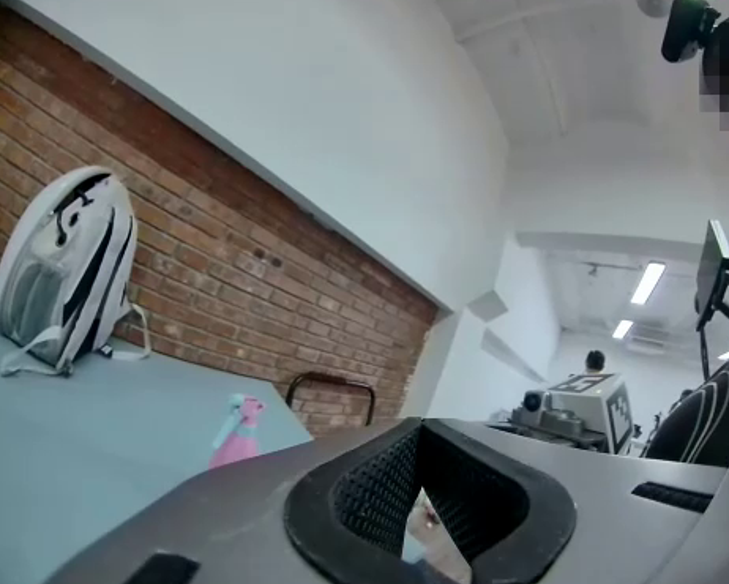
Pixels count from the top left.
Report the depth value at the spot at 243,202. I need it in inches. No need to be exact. 32 in
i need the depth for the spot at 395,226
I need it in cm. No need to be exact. 106 cm
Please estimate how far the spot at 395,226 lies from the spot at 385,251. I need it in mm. 129 mm
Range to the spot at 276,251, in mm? 901 mm
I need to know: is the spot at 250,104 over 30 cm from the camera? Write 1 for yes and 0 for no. 1
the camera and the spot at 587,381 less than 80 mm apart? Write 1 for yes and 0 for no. 0
